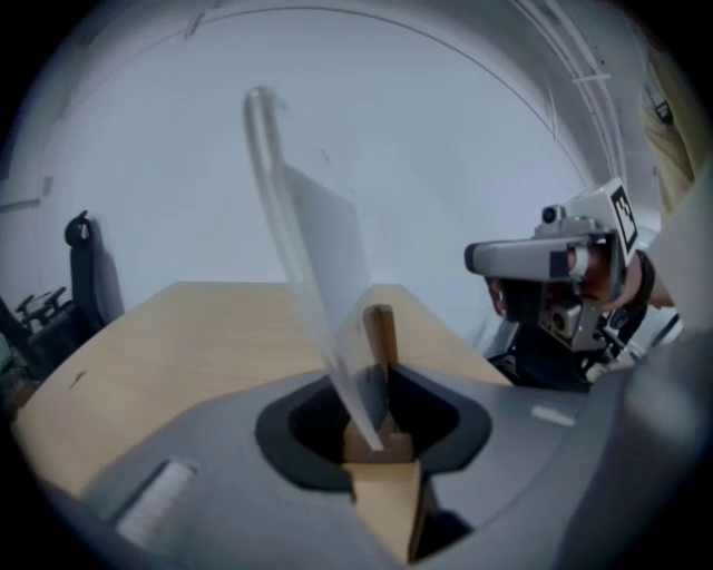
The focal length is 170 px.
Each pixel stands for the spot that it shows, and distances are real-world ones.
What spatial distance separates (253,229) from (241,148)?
329mm

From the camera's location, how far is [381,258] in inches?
28.19

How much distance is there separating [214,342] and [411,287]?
76.5 cm

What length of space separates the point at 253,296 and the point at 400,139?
0.835 meters

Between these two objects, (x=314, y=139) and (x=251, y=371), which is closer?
(x=251, y=371)

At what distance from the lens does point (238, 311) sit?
0.418 m

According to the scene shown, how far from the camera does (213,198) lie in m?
0.493

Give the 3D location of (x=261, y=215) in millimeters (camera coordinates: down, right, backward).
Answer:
(-264, -377, -564)

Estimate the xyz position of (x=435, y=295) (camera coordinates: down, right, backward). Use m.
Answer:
(0.059, 0.394, -0.837)

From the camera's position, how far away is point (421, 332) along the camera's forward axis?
0.431 m

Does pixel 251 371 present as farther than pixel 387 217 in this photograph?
No

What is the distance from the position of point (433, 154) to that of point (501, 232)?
622mm

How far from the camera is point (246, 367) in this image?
0.251 metres

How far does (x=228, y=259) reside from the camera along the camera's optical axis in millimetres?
586

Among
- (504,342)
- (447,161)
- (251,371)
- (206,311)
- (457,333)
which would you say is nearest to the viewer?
(251,371)

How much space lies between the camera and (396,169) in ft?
1.979

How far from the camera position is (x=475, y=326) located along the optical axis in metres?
1.002
